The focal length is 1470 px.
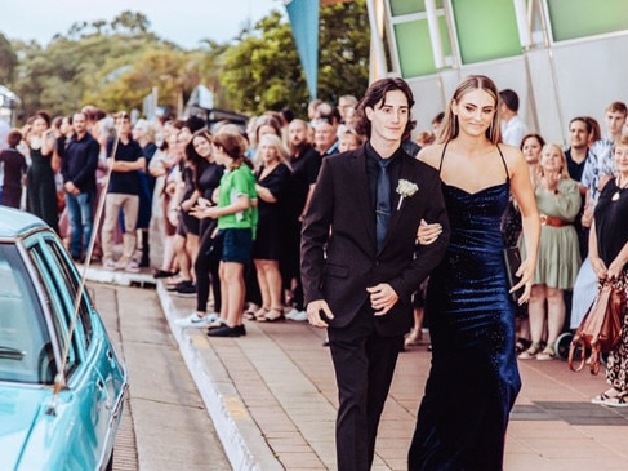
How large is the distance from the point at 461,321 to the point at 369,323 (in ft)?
1.90

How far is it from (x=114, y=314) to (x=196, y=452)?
7.36 meters

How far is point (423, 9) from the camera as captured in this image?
24651 millimetres

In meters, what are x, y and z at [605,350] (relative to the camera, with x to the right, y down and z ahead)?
(1.92, 0.76, 9.69)

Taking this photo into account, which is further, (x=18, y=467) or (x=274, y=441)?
(x=274, y=441)

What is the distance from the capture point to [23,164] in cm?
1978

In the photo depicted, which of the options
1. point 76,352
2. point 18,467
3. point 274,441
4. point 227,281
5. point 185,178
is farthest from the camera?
point 185,178

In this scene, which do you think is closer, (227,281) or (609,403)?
(609,403)

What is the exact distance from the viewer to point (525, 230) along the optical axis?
7001 millimetres

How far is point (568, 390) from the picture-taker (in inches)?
423

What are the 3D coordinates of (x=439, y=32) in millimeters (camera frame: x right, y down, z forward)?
(1965, -3180, 23057)

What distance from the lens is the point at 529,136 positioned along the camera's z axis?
12714 mm

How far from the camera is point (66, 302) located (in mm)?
5846

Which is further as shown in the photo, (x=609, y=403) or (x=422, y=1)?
(x=422, y=1)

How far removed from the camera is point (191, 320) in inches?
559

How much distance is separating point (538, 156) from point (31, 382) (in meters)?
8.12

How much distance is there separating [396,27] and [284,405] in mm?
15992

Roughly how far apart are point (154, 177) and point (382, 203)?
14840 mm

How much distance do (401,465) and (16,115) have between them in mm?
60710

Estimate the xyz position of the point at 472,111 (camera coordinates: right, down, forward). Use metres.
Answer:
(0.73, -0.57, 6.75)

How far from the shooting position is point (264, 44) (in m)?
60.5

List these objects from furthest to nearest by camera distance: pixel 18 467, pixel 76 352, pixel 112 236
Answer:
1. pixel 112 236
2. pixel 76 352
3. pixel 18 467

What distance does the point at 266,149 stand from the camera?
14.5 meters
